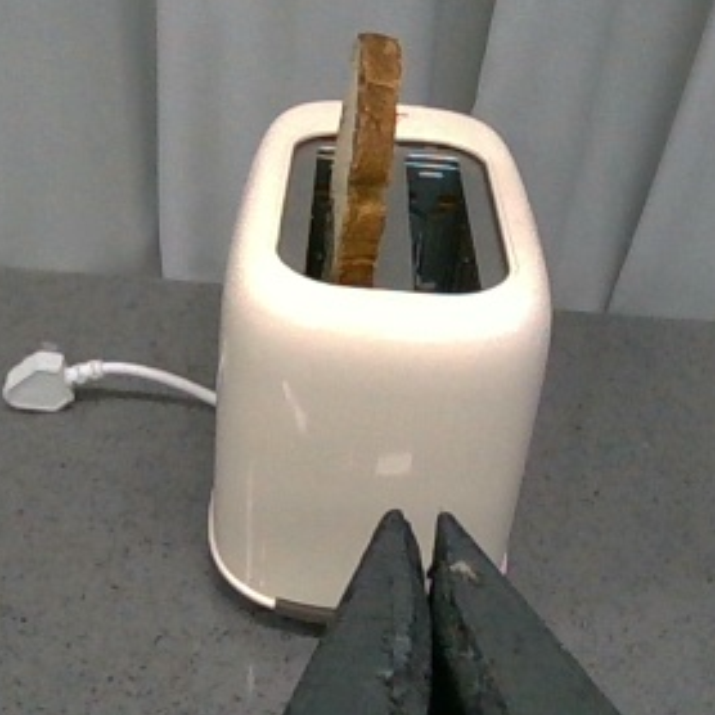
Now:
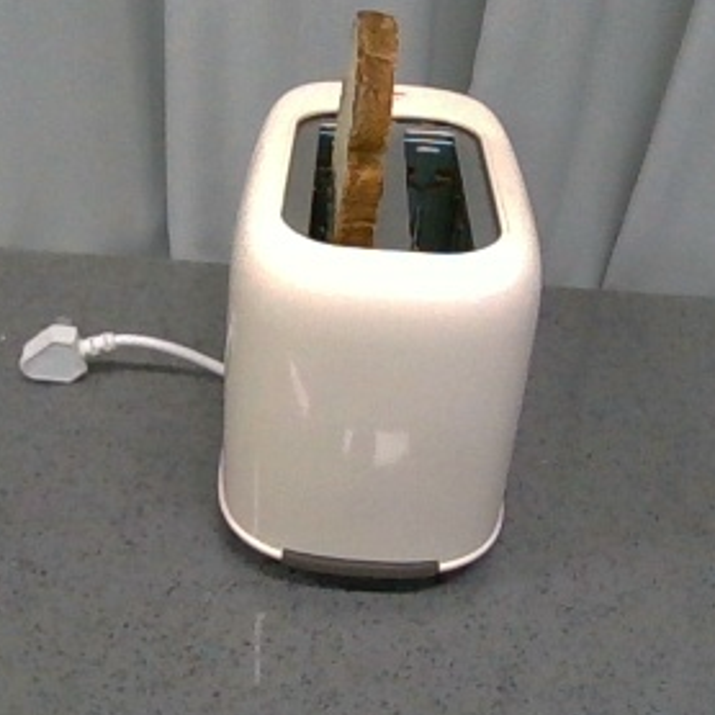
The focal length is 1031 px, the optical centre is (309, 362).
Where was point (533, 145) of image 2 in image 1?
[540, 162]
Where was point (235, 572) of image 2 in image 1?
[225, 619]
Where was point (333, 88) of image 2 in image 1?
[332, 109]
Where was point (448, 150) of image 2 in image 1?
[452, 175]
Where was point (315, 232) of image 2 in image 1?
[312, 263]
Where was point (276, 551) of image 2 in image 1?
[269, 600]
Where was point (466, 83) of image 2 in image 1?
[471, 99]
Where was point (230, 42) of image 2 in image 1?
[225, 56]
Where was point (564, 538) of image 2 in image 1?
[570, 583]
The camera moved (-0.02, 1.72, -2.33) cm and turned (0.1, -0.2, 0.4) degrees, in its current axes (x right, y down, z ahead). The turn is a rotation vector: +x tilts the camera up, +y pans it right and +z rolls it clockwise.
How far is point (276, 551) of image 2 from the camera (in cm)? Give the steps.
Same point in image 1: (269, 600)
Lens distortion: small
Corrected for the turn = (269, 600) rotated by (-0.1, 0.2, -0.4) degrees = (274, 602)
Disparity in y = 602 − 551 = 51 px
Pixels from centre = 602 − 362 = 240 px
Depth = (focal length × move down − pixels from centre × move ahead) / disparity = (1031 × 1.72 − 240 × (-2.33)) / 51 = (1773.32 − (-559.2)) / 51 = 2332.52 / 51 = 45.7 cm
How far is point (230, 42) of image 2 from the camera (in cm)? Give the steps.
Same point in image 1: (225, 56)
Lens distortion: small
Corrected for the turn = (225, 56) rotated by (-0.1, 0.2, -0.4) degrees = (227, 59)
Disparity in y = 59 − 42 = 17 px
Pixels from centre = 59 − 362 = -303 px
Depth = (focal length × move down − pixels from centre × move ahead) / disparity = (1031 × 1.72 − (-303) × (-2.33)) / 17 = (1773.32 − 705.99) / 17 = 1067.33 / 17 = 62.8 cm
